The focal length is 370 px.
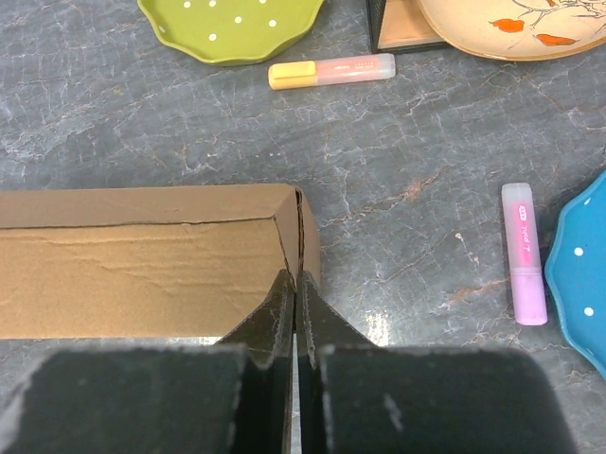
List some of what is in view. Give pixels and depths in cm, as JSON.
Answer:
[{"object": "orange-pink highlighter", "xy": [332, 71], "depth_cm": 34.1}, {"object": "box", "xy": [133, 274], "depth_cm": 14.9}, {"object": "pink highlighter", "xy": [524, 253], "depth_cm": 30.1}]

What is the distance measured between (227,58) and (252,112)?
0.05m

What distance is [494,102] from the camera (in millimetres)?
337

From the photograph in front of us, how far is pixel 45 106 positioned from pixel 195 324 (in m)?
0.36

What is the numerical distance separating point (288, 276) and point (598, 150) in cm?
33.7

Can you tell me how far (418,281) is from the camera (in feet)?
1.06

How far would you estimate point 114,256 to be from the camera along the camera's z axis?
0.484 ft

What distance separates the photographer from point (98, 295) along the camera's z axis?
15.2cm

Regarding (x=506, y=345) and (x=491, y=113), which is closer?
(x=506, y=345)

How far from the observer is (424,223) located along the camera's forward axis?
32.8cm

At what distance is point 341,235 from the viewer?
334 millimetres

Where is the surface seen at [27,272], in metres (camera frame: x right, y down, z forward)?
(-0.114, 0.019, 0.153)

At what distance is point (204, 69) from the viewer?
14.53 inches

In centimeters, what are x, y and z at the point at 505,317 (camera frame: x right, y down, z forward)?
(17.3, 7.6, 31.1)

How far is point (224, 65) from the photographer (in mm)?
359

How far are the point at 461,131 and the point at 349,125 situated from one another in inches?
4.01

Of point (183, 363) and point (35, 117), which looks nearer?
point (183, 363)

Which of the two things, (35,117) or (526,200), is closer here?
(526,200)
